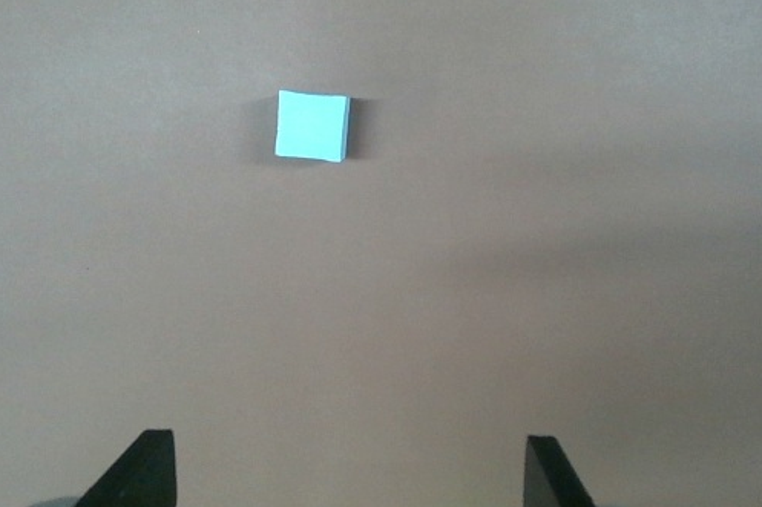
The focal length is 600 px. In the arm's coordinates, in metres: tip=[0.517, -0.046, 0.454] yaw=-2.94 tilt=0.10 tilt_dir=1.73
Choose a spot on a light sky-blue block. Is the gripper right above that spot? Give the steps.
Light sky-blue block: pixel (313, 123)
Going straight down, the gripper lands at: (380, 224)
Error right in the image ≈ -0.057 m
Error up in the image ≈ 0.102 m
Image right, in the arm's axes = (cos(yaw), sin(yaw)) = (cos(-2.94), sin(-2.94)) = (-0.980, -0.200)
Image up, in the arm's axes = (-sin(yaw), cos(yaw)) = (0.200, -0.980)
Move = error right · image right + error up · image up = -0.057 · (-0.980, -0.200) + 0.102 · (0.200, -0.980) = (0.076, -0.089) m
Goal = tip + move = (0.517, -0.046) + (0.076, -0.089) = (0.593, -0.135) m
Length of the move = √(0.076² + (-0.089)²) = 0.117 m
Lined up (within 0.02 m)? 0.117 ≥ 0.02, so no
